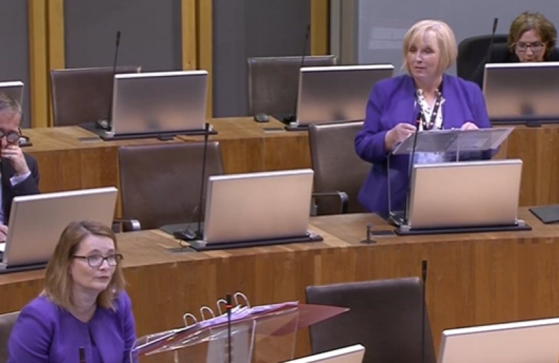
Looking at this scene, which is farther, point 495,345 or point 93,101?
point 93,101

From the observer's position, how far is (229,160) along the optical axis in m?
10.6

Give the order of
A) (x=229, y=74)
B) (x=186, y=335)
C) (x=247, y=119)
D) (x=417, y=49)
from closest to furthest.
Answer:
(x=186, y=335) → (x=417, y=49) → (x=247, y=119) → (x=229, y=74)

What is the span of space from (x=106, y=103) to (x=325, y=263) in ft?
15.1

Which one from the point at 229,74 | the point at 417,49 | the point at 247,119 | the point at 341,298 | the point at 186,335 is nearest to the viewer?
the point at 186,335

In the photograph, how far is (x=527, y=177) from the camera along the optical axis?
10.7m

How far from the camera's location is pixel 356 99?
11.0 metres

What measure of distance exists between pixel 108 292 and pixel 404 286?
1.12m

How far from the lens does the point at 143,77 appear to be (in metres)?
10.1

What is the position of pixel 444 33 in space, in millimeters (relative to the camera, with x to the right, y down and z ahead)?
(578, -521, 8289)

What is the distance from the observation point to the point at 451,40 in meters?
8.37

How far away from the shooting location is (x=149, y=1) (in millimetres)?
15187

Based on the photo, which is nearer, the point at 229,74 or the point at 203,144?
the point at 203,144

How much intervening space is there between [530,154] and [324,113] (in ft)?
3.20

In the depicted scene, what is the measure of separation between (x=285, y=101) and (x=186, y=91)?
7.50ft

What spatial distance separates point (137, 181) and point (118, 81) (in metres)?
1.04

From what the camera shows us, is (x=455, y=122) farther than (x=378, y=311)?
Yes

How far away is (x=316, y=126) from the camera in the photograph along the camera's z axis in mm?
9719

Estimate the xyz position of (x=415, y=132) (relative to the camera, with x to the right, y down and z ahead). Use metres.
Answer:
(0.44, -0.16, 7.64)

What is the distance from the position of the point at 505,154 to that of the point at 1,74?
479 centimetres

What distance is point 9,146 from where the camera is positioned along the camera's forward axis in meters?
8.02

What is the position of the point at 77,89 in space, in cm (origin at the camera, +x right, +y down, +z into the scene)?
(-101, -46, 1179)

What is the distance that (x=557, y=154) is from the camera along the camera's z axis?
10750 mm
